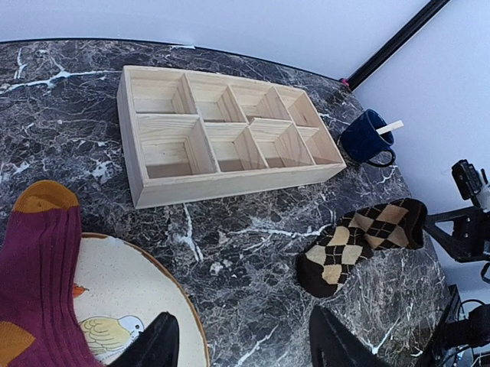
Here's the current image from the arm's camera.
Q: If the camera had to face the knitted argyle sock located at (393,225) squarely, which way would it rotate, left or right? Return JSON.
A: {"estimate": "right"}
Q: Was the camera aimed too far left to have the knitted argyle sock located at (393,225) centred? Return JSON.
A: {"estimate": "yes"}
